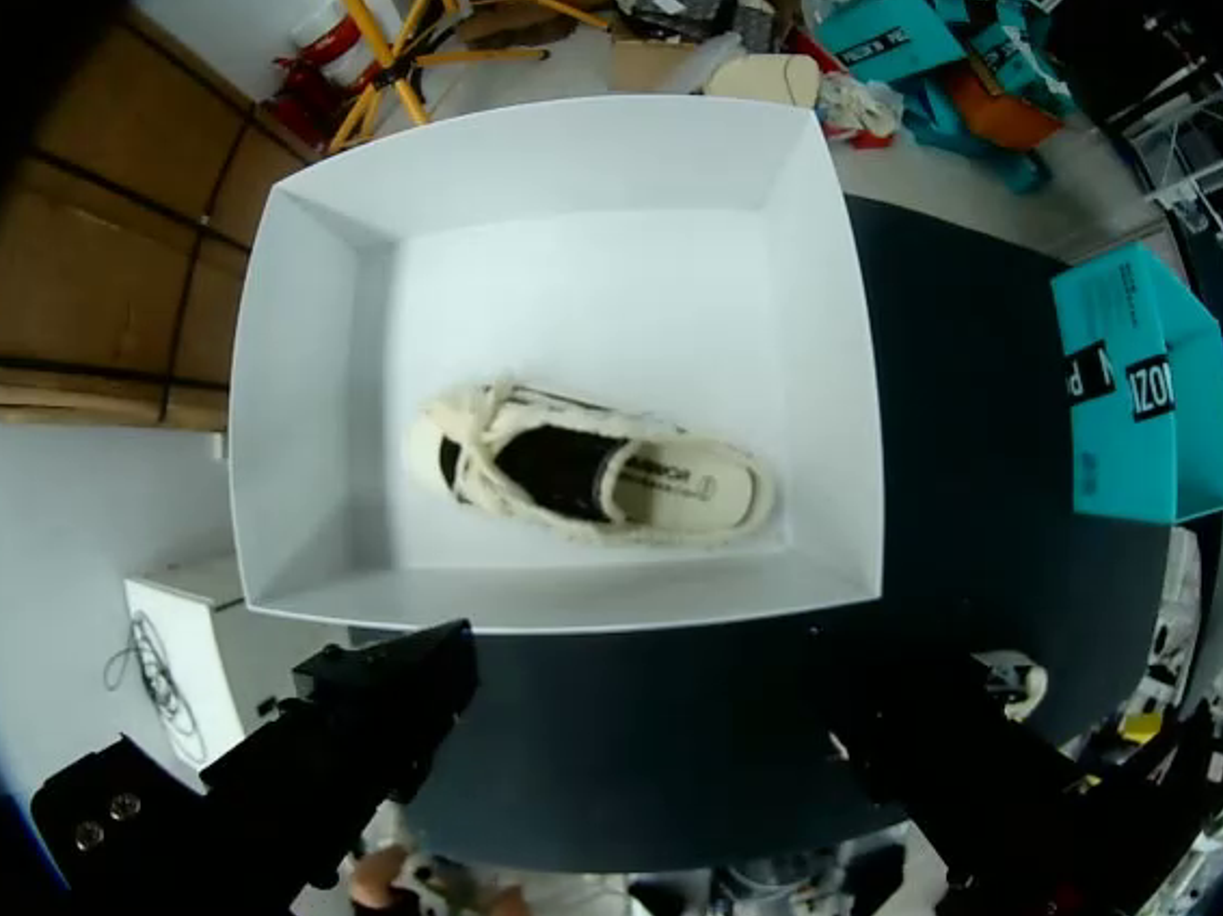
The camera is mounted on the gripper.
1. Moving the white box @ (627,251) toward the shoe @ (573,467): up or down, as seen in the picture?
down
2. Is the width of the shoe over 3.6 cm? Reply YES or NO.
YES
